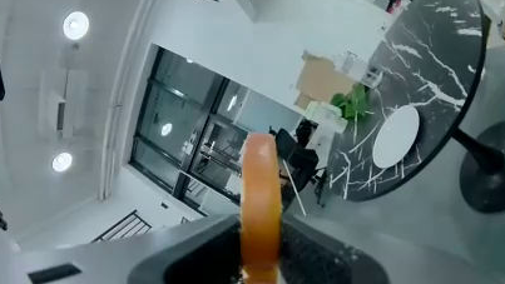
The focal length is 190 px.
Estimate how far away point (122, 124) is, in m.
4.267
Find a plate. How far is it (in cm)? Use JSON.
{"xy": [397, 138], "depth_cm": 36.6}
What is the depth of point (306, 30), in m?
3.216
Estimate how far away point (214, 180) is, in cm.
427.8
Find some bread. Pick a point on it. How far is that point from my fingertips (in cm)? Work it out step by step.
Where the fingertips would meet: pixel (247, 211), depth: about 10.7 cm
Bread: pixel (260, 205), depth: about 9.2 cm
Ahead = object depth - fingertip depth = 9.2 - 10.7 = -1.5 cm
Right of the fingertips: about 0.8 cm
Down from the fingertips: about -1.0 cm
Distance = sqrt(ahead^2 + right^2 + down^2) = sqrt((-1.5)^2 + 0.8^2 + (-1.0)^2) = 2.0 cm
